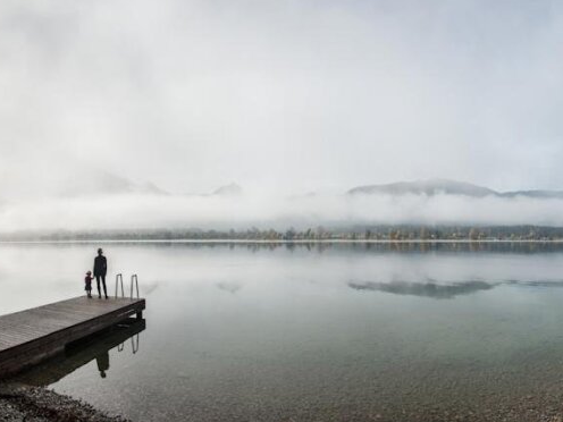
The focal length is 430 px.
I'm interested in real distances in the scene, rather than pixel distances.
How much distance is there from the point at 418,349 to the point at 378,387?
6.63 m

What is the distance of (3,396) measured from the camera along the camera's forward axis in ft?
52.0

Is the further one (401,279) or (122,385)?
(401,279)

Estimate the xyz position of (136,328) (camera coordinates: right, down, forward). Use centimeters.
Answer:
(-983, 802, 2948)

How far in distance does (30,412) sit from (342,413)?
10.4 metres

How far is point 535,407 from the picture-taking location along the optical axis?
51.1 ft

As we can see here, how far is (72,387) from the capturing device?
18266mm

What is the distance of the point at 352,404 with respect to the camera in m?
16.1

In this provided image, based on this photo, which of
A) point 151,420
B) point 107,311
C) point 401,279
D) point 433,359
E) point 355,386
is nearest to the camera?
point 151,420

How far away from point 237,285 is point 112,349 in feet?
97.7

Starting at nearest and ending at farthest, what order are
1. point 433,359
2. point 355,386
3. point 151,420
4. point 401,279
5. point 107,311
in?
point 151,420, point 355,386, point 433,359, point 107,311, point 401,279

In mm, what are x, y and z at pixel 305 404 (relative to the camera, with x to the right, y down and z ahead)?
(928, 7249, 16052)

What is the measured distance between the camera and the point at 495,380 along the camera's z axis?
18.5m

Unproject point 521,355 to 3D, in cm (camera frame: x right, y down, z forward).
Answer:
(1265, 763, 2223)

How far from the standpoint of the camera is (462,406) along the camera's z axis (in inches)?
619

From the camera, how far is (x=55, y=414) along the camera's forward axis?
14.0 m

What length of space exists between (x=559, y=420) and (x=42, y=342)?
22.0 meters

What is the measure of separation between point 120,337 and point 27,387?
33.1 ft

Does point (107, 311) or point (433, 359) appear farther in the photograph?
point (107, 311)

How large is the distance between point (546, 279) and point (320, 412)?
5676cm

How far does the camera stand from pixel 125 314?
96.9 ft

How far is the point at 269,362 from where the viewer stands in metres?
21.2

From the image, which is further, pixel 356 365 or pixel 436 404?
pixel 356 365
